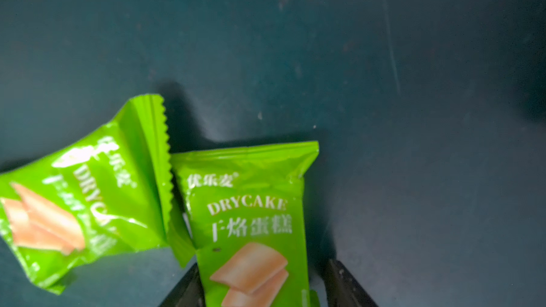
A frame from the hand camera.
Q: How far is the green packet seen at [241, 186] displaced sideways from the gripper fingers?
A: 0.7 cm left
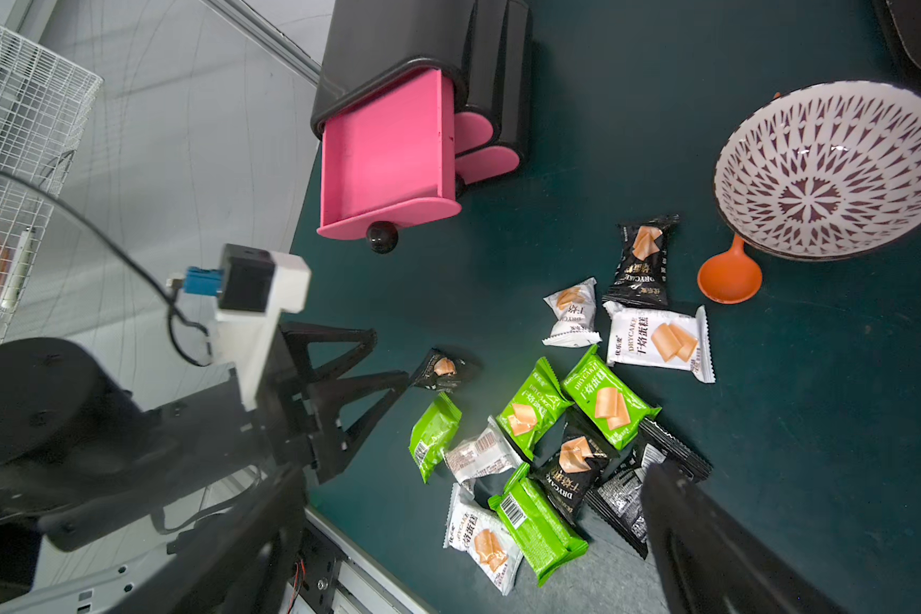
Q: How far is the black knob seen at [382, 233] displaced sideways from the gripper fingers?
A: 8.8 cm left
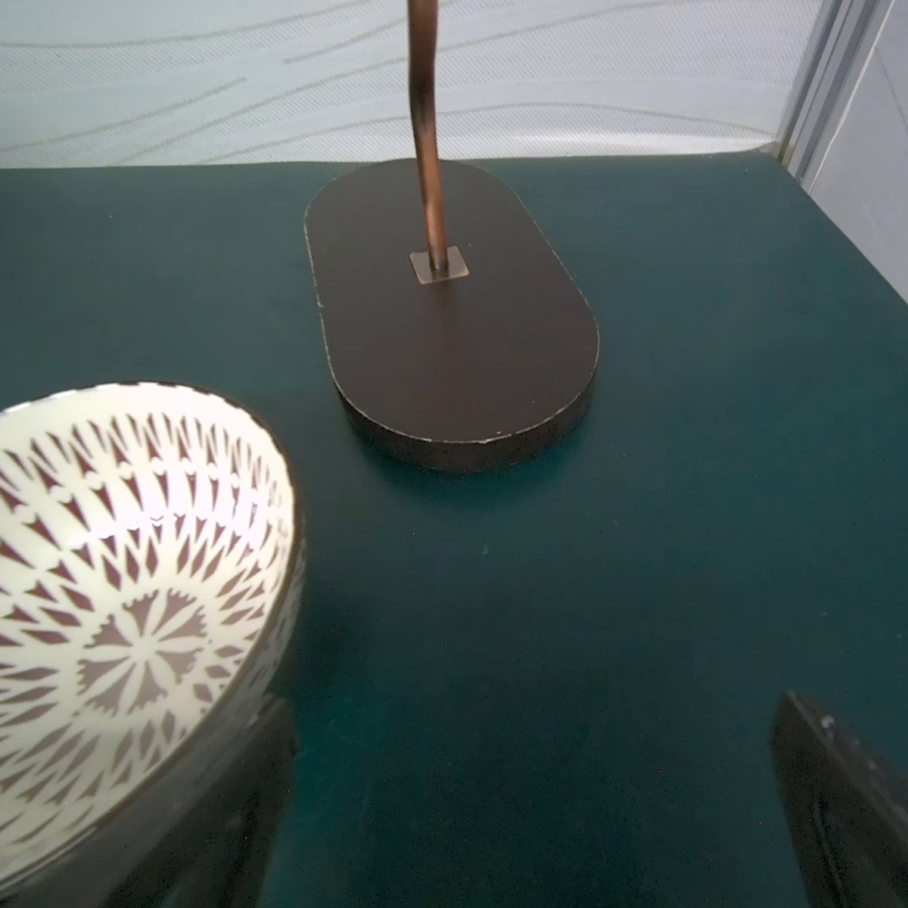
Q: How far is the patterned bowl seen at [41, 597] displaced sideways from the gripper fingers?
A: 14.5 cm left
